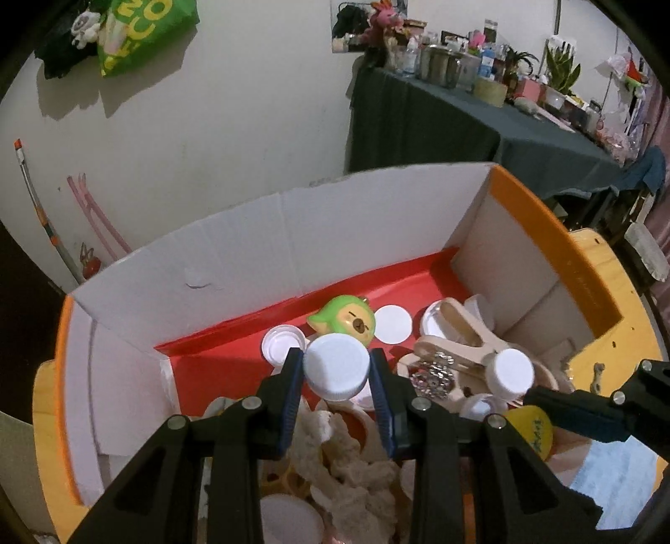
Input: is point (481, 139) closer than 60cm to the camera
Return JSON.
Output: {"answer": true}
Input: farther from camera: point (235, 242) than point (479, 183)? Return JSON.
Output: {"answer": false}
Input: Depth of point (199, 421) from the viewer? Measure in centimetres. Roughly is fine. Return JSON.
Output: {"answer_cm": 7}
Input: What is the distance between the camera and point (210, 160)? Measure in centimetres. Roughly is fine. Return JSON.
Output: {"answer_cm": 81}
